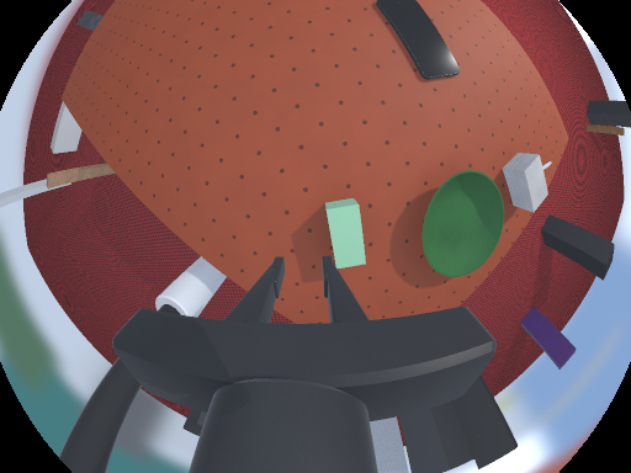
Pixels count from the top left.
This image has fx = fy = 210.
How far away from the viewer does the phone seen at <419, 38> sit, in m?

0.178 meters

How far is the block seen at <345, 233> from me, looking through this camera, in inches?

9.5 inches

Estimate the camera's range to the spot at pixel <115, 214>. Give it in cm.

104.5 centimeters

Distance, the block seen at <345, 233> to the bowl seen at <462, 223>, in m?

0.197 meters

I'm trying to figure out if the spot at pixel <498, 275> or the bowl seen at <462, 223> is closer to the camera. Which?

The bowl seen at <462, 223>

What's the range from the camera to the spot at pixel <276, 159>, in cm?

25.5 centimeters

